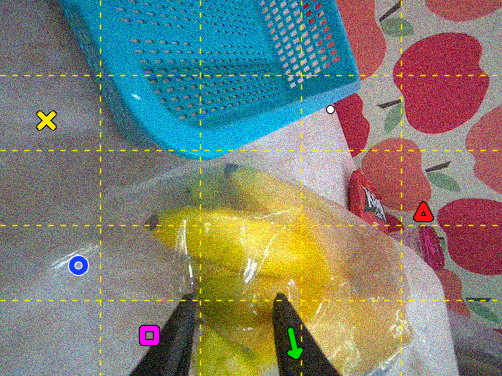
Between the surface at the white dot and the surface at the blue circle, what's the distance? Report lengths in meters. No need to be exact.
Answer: 0.54 m.
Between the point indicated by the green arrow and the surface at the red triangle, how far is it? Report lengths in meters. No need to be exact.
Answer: 0.66 m.
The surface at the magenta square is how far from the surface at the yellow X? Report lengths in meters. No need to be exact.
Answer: 0.16 m.
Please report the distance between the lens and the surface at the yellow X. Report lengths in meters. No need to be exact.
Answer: 0.13 m.
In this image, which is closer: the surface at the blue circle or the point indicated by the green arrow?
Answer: The point indicated by the green arrow.
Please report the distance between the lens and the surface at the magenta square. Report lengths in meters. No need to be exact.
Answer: 0.15 m.
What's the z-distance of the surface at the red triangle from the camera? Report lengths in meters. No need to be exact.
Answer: 0.57 m.
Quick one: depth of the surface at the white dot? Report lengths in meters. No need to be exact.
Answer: 0.51 m.
